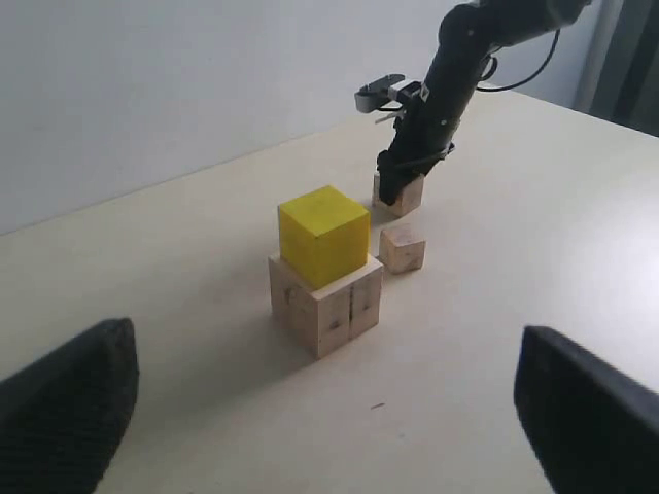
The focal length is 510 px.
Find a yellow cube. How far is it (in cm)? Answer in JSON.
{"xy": [323, 225], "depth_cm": 42.8}
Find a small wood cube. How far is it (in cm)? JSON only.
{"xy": [402, 246], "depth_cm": 56.8}
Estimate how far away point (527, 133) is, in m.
0.892
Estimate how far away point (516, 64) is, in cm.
116.8
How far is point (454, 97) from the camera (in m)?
0.566
